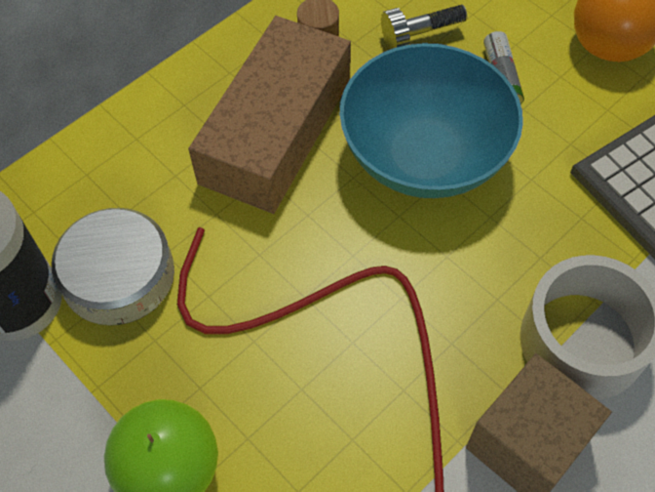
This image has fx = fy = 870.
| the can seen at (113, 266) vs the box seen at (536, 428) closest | the box |
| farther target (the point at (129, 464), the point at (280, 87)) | the point at (280, 87) |
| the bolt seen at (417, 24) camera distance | 757 mm |
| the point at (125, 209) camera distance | 657 mm |
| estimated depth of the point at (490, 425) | 547 mm |
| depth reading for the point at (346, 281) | 656 mm |
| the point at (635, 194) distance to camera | 679 mm |
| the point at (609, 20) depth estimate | 715 mm |
